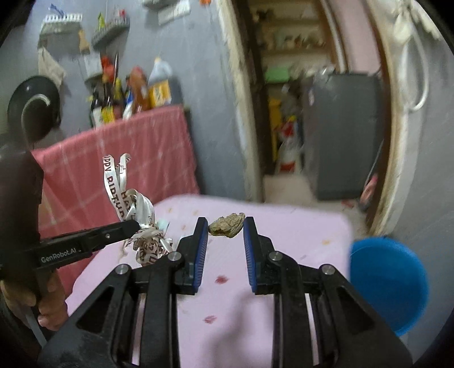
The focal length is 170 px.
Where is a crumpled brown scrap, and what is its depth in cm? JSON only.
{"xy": [227, 225], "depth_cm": 11.6}
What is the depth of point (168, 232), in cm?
33.2
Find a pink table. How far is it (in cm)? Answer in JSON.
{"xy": [298, 226], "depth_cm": 27.8}
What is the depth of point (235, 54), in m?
0.55
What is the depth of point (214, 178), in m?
0.83
